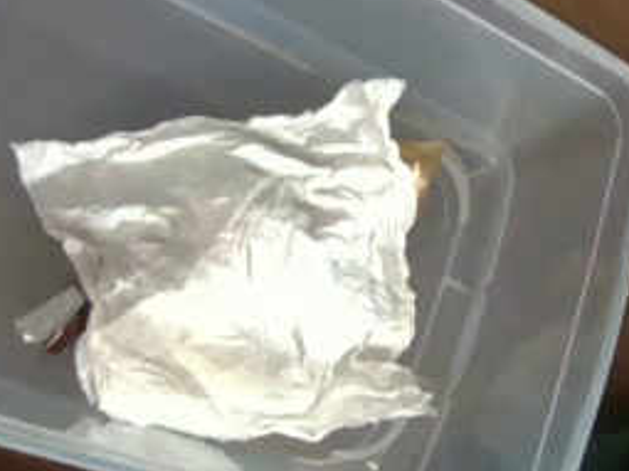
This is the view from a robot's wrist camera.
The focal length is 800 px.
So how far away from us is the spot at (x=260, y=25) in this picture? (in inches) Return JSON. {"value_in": 14.0}
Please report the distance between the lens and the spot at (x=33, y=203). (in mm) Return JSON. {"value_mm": 322}
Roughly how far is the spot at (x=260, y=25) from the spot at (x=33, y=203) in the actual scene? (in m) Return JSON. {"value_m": 0.118}
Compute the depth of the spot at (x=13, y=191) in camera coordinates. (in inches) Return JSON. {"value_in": 12.6}
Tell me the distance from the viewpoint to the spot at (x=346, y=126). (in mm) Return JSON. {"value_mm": 320}
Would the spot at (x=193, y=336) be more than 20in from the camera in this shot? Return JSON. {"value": false}
